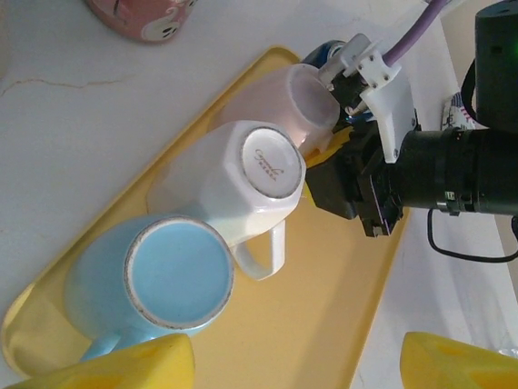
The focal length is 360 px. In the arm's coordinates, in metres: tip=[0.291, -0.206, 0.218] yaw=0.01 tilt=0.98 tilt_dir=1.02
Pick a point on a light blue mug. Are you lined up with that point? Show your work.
Light blue mug: pixel (154, 277)
Spot straight below the gripper: (115, 344)
Offset right in the image ≈ -0.010 m (measured parallel to the ground, though from here the point appears right of the landing spot)
Offset up in the image ≈ 0.032 m
Image right, in the arm's axes = (cos(yaw), sin(yaw)) = (cos(0.01), sin(0.01)) = (1.000, 0.010)
Image up, in the arm's axes = (-sin(yaw), cos(yaw)) = (-0.010, 1.000)
Move = offset right · image right + offset up · image up = -0.010 · (1.000, 0.010) + 0.032 · (-0.010, 1.000) = (-0.010, 0.032) m
New position = tip + move = (0.291, -0.206) + (-0.010, 0.032) = (0.281, -0.174) m
Distance to move = √((-0.010)² + 0.032²) = 0.034 m
Lined up (within 0.02 m)? 0.034 ≥ 0.02, so no
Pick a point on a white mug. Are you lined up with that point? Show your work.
White mug: pixel (237, 181)
Spot straight below the gripper: (115, 344)
Offset right in the image ≈ 0.028 m
Offset up in the image ≈ 0.089 m
Image right, in the arm's axes = (cos(yaw), sin(yaw)) = (cos(0.01), sin(0.01)) = (1.000, 0.010)
Image up, in the arm's axes = (-sin(yaw), cos(yaw)) = (-0.010, 1.000)
Move = offset right · image right + offset up · image up = 0.028 · (1.000, 0.010) + 0.089 · (-0.010, 1.000) = (0.027, 0.089) m
New position = tip + move = (0.291, -0.206) + (0.027, 0.089) = (0.318, -0.117) m
Distance to move = √(0.027² + 0.089²) = 0.093 m
Lined up (within 0.02 m)? 0.093 ≥ 0.02, so no
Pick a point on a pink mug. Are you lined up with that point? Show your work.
Pink mug: pixel (142, 20)
Spot straight below the gripper: (115, 344)
Offset right in the image ≈ -0.025 m (measured parallel to the ground, though from here the point appears right of the landing spot)
Offset up in the image ≈ 0.240 m
Image right, in the arm's axes = (cos(yaw), sin(yaw)) = (cos(0.01), sin(0.01)) = (1.000, 0.010)
Image up, in the arm's axes = (-sin(yaw), cos(yaw)) = (-0.010, 1.000)
Move = offset right · image right + offset up · image up = -0.025 · (1.000, 0.010) + 0.240 · (-0.010, 1.000) = (-0.027, 0.240) m
New position = tip + move = (0.291, -0.206) + (-0.027, 0.240) = (0.264, 0.034) m
Distance to move = √((-0.027)² + 0.240²) = 0.242 m
Lined up (within 0.02 m)? 0.242 ≥ 0.02, so no
